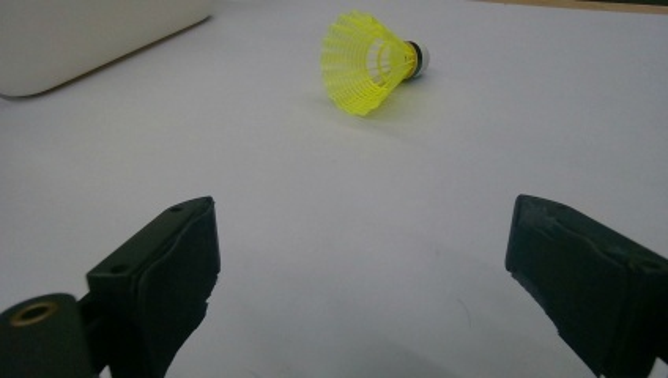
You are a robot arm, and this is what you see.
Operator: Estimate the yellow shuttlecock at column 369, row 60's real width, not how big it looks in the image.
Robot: 5.9 centimeters
